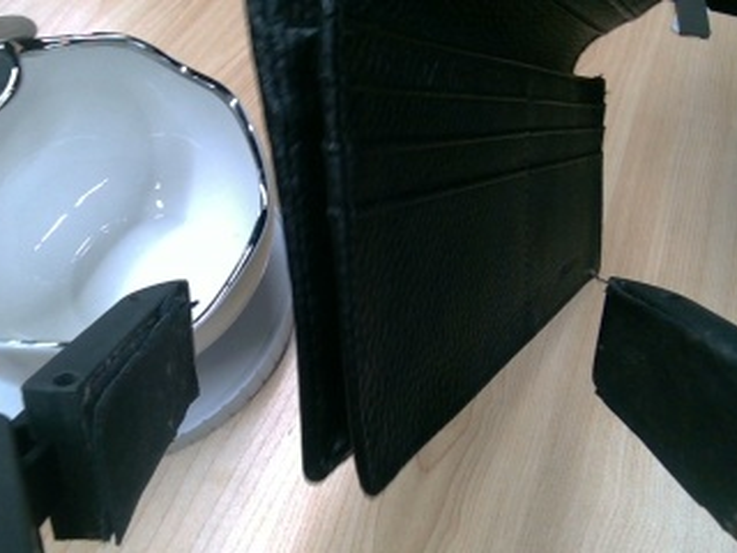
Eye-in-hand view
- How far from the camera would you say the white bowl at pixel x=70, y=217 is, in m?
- approximately 0.226 meters
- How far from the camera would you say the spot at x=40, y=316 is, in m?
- approximately 0.210 meters
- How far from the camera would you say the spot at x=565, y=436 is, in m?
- approximately 0.222 meters
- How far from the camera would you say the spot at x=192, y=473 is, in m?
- approximately 0.207 meters
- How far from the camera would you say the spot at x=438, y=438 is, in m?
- approximately 0.220 meters
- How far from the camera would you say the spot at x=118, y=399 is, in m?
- approximately 0.068 meters
